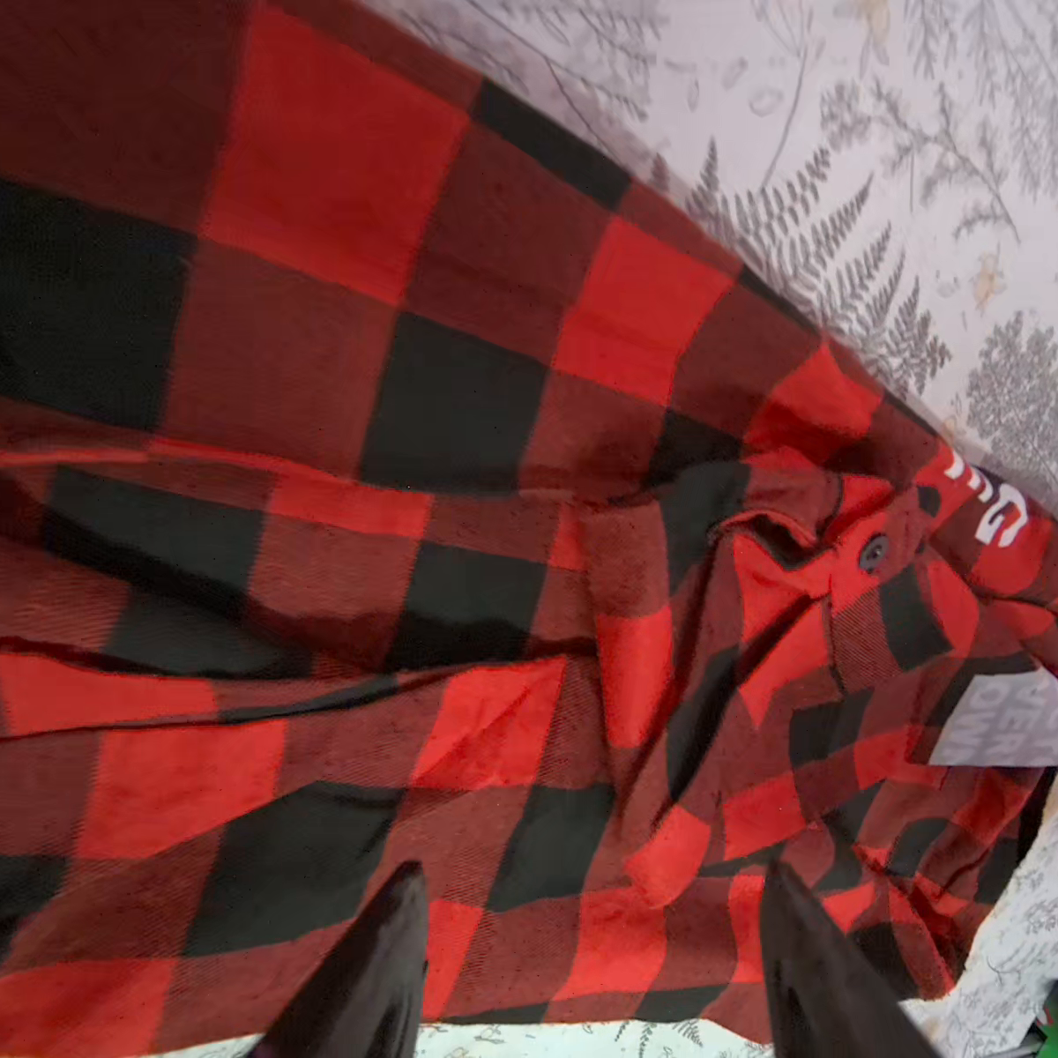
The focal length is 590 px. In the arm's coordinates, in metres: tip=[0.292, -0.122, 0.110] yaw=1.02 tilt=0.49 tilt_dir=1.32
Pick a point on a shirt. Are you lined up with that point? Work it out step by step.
Shirt: at (347, 519)
Where the gripper would land: (447, 636)
Offset right in the picture ≈ -0.023 m
Offset up in the picture ≈ 0.035 m
Picture right, in the arm's axes = (cos(yaw), sin(yaw)) = (cos(1.02), sin(1.02)) = (0.523, 0.852)
Picture up, in the arm's axes = (-sin(yaw), cos(yaw)) = (-0.852, 0.523)
Move = offset right · picture right + offset up · picture up = -0.023 · (0.523, 0.852) + 0.035 · (-0.852, 0.523) = (-0.042, -0.001) m
Target = tip + move = (0.292, -0.122) + (-0.042, -0.001) = (0.250, -0.123) m
Distance to move = √((-0.042)² + (-0.001)²) = 0.042 m
Lined up (within 0.02 m)? 0.042 ≥ 0.02, so no
